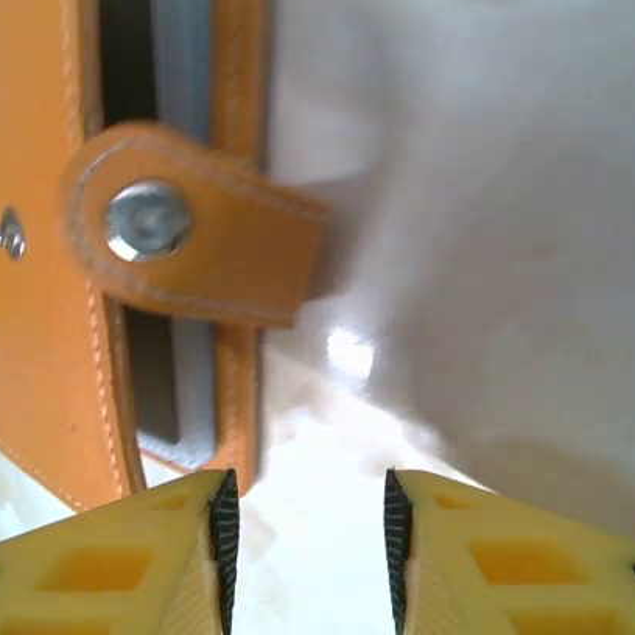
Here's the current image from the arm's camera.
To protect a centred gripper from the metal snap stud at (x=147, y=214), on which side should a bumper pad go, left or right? left
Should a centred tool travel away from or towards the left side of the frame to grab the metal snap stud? towards
